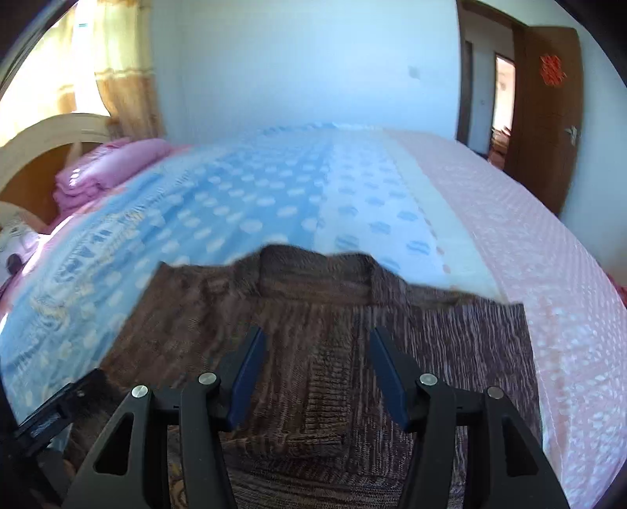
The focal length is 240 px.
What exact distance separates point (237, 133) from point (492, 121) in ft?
12.120

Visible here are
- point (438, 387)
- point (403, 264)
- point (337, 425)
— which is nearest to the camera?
point (438, 387)

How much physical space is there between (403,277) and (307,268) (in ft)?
0.308

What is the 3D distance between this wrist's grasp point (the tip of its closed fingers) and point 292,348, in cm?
4.2

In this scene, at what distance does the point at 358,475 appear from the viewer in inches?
3.94

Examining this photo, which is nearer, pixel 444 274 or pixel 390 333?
pixel 390 333

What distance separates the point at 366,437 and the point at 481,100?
4.229 meters

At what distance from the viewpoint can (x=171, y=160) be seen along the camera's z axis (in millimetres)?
790

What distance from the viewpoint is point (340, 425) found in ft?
0.399

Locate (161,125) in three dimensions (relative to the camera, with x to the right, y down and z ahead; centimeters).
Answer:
(-115.2, -108.6, 127.3)

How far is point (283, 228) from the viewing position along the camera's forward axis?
0.299 metres

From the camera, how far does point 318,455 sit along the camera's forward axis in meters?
0.109

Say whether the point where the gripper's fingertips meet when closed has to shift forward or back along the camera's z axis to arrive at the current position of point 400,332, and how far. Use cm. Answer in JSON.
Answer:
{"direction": "forward", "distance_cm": 3.7}

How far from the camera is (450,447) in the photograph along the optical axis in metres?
0.044

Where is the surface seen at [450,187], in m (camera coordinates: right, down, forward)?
(0.259, -0.161, 0.396)

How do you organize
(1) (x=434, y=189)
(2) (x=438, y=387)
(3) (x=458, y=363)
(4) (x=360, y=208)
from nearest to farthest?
(2) (x=438, y=387) < (3) (x=458, y=363) < (4) (x=360, y=208) < (1) (x=434, y=189)

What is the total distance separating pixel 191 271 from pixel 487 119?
4.263m

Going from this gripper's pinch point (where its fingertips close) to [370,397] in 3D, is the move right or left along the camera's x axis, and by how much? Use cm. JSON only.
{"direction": "right", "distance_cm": 3.3}

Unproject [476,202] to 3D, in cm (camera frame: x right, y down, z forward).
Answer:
(28.7, -12.2, 35.1)

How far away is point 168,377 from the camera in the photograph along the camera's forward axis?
0.150 m

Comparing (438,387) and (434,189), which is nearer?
(438,387)

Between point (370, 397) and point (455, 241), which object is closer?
point (370, 397)

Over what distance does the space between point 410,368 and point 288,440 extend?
8.6 cm

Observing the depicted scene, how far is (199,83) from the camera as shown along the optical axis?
1446 millimetres

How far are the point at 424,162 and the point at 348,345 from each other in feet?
1.761

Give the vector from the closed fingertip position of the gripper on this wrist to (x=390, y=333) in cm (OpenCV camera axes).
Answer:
(5.3, 0.9, 3.8)

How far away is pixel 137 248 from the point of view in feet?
1.032
